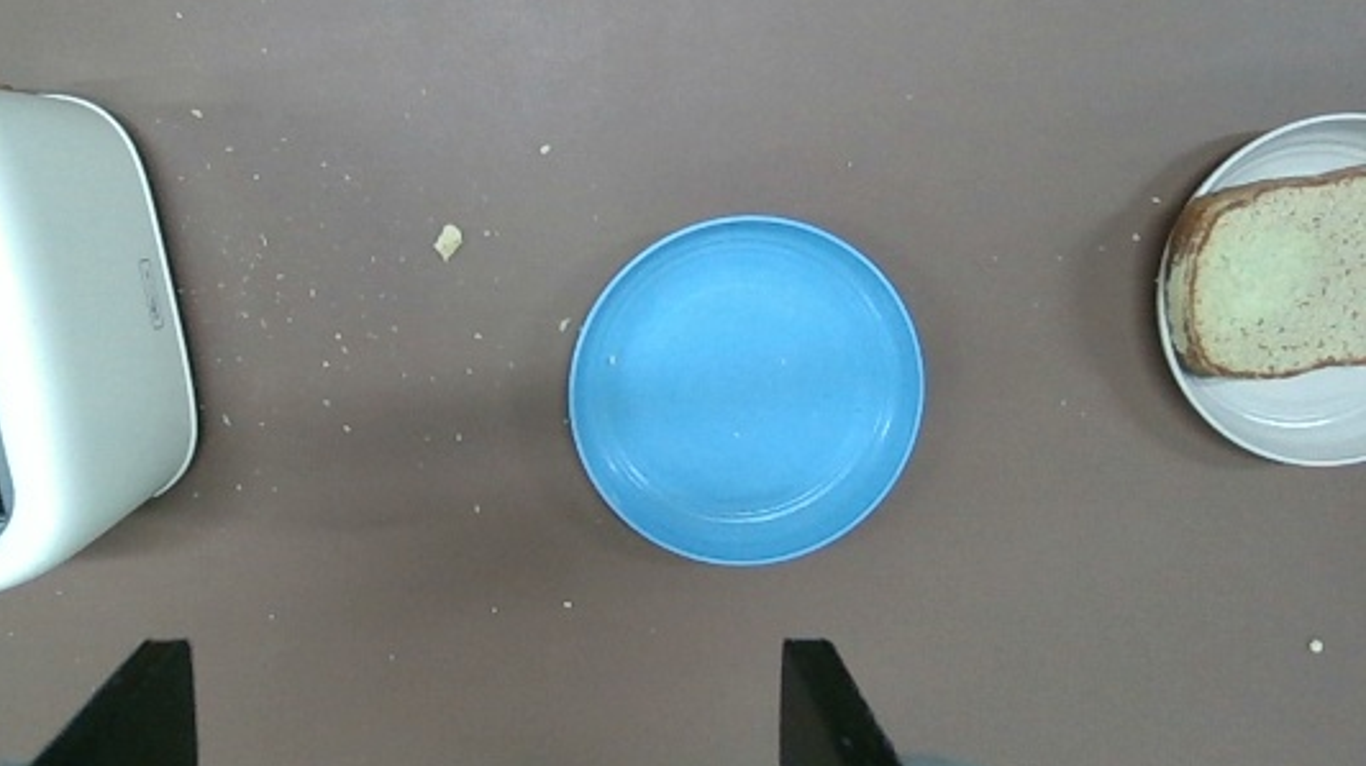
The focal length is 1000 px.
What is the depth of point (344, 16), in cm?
55.0
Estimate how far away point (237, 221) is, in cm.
56.2
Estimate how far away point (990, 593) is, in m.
0.591
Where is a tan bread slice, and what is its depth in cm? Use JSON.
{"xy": [1267, 267], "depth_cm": 53.8}
